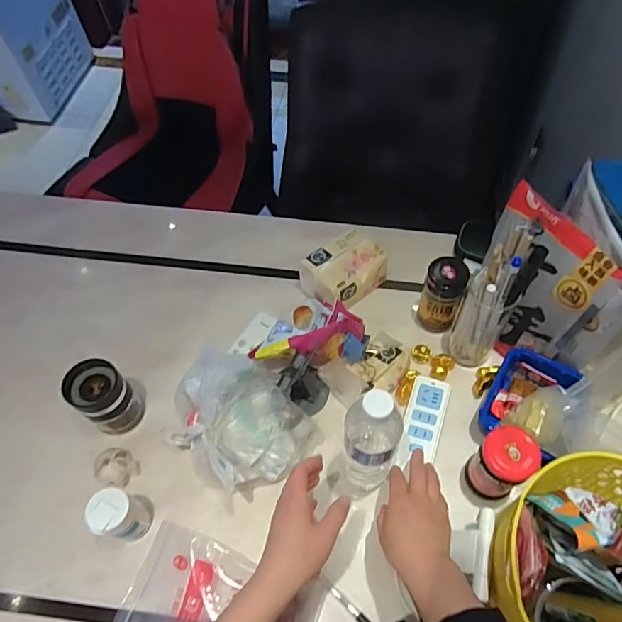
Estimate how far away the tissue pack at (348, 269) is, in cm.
77.0
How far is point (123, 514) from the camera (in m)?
0.565
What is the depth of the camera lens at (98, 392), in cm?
66.5
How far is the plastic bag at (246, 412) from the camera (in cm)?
65.1
